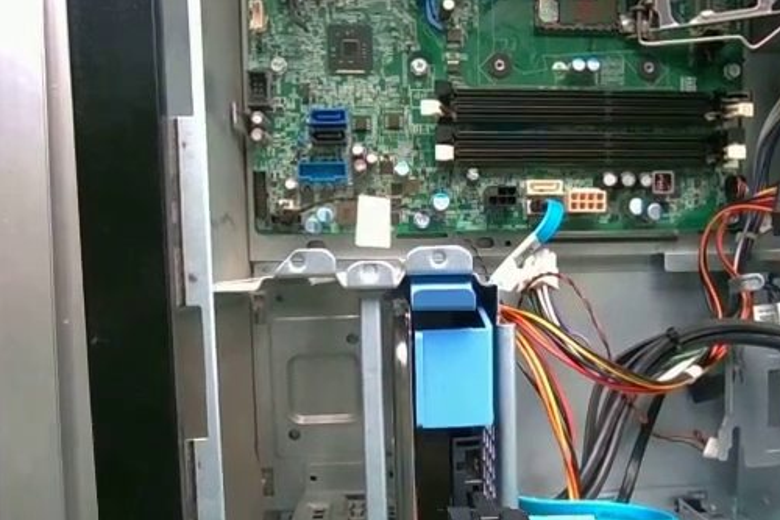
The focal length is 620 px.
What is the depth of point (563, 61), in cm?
30.8
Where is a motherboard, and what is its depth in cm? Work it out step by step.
Pixel: (453, 72)
Endpoints: (247, 79), (741, 79)
Size in pixels = 741 - 247 = 494 px
Physical size ≈ 24.9 cm
Distance = focal length × physical size / size in pixels = 620 × 24.9 / 494 = 31.3 cm
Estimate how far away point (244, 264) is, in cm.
28.6
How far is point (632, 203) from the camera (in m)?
0.308
